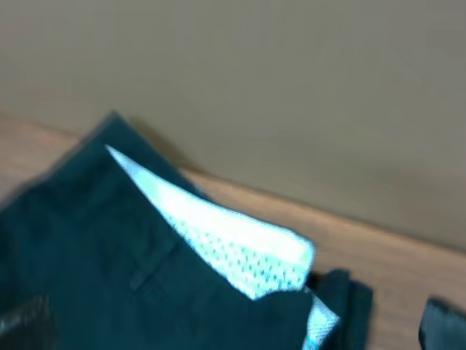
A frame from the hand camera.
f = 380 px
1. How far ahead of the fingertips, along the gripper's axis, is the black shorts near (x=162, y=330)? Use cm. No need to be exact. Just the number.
10
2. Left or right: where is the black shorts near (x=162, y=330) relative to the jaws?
left
